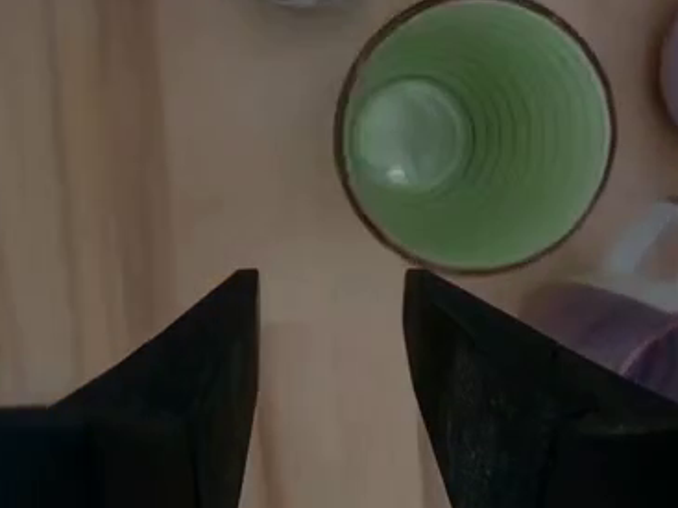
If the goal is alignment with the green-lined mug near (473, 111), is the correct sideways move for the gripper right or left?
Right

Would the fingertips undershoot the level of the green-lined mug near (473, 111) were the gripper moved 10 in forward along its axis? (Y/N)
N

